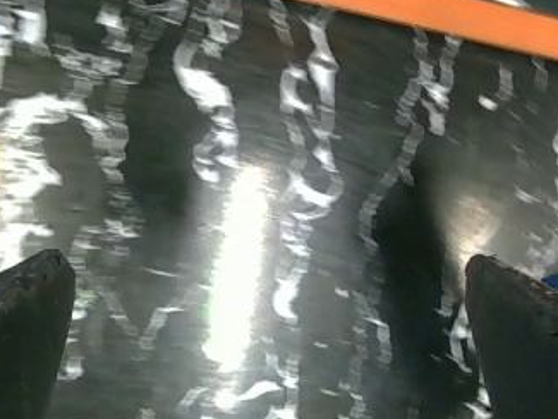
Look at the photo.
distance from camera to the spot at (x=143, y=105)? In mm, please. The depth of the spot at (x=143, y=105) is 328mm.
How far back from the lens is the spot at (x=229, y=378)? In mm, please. From the lens, the spot at (x=229, y=378) is about 350mm away.
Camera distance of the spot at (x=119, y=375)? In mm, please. Measured from the camera, the spot at (x=119, y=375) is 336mm away.
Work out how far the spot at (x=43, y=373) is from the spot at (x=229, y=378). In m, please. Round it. The direct distance between the spot at (x=43, y=373) and the spot at (x=229, y=378) works out to 0.23m.
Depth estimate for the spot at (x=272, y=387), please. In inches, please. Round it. From where the picture was taken, the spot at (x=272, y=387) is about 14in away.
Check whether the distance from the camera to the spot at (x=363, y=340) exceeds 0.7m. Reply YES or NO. NO
